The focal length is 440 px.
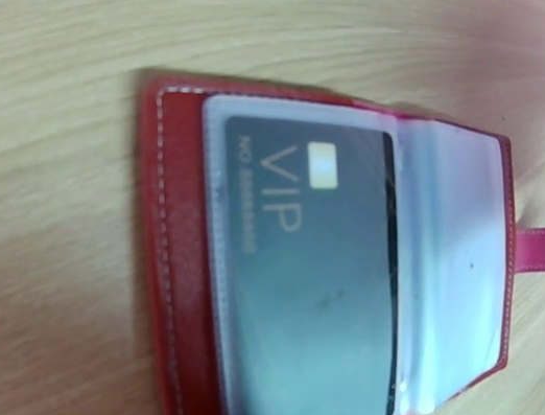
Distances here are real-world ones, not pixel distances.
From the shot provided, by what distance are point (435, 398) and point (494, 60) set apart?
0.155 metres

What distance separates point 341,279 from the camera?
11.0 cm

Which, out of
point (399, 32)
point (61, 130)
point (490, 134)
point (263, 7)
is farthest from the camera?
point (490, 134)

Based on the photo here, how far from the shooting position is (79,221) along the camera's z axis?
0.084m

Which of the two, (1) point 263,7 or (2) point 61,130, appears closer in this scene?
(2) point 61,130

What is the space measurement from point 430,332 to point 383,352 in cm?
2.2

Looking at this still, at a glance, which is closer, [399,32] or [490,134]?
[399,32]

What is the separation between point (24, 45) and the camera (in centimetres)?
7.7

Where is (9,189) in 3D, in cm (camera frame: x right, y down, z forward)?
(-5.2, -0.5, 7.6)

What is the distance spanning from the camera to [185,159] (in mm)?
91

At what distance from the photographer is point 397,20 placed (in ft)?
0.462

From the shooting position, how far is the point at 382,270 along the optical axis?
0.118 metres

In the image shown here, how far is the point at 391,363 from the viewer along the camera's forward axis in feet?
0.397

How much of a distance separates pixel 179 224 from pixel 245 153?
0.021m

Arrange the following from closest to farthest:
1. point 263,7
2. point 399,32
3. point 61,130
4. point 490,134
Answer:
point 61,130 → point 263,7 → point 399,32 → point 490,134

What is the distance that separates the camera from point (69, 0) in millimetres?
82

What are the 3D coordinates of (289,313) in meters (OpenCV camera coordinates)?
(0.004, 0.024, 0.101)

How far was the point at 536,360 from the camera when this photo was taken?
0.211m

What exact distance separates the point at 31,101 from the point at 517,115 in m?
0.209

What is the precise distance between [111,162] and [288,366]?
0.203 feet

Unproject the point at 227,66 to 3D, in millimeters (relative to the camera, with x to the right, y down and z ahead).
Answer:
(-11, -35, 104)

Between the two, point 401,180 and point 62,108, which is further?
point 401,180

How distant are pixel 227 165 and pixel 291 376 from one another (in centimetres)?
5.2
